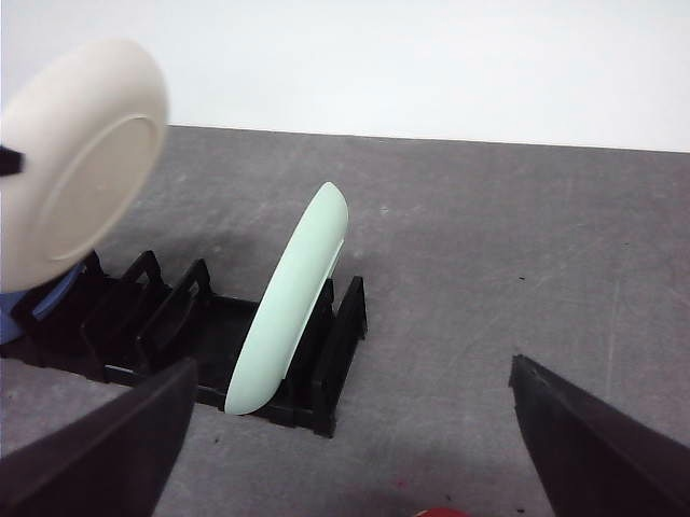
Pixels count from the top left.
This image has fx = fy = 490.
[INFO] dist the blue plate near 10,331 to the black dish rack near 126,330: 9.7cm
